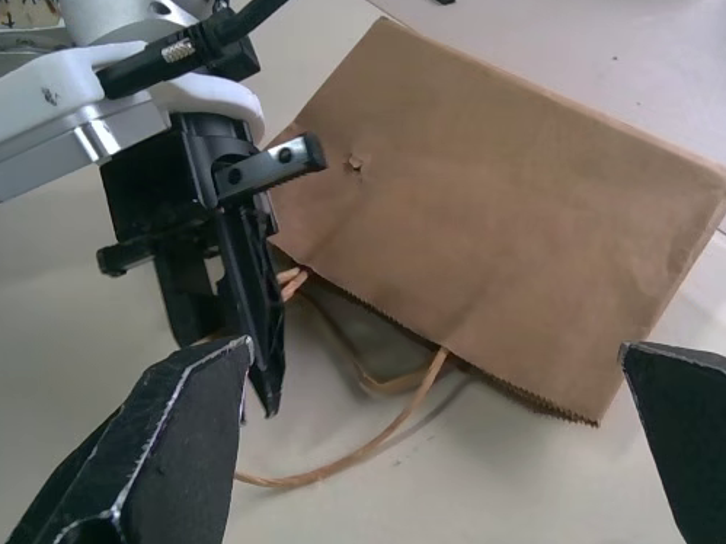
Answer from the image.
Estimate how far from the lens the surface at (x=297, y=434) is. I need it in centimetres.

21.9

What depth does the camera see the surface at (x=250, y=99) at, in centimetres?

22.4

Tell me how far it is between the surface at (x=200, y=197) and the surface at (x=79, y=154). I need it in centimetres.

4.6

Are the camera and the surface at (x=495, y=383) separated by more than 40 cm?

Nope.

What's the distance to the surface at (x=79, y=154) from the camera position, in centimetres?

15.0

What is the true 3D distance from the surface at (x=495, y=383) to the surface at (x=345, y=540), in centimetres?

8.2

Check whether the distance from the camera to the surface at (x=200, y=197) exceeds 30 cm.

Nope.

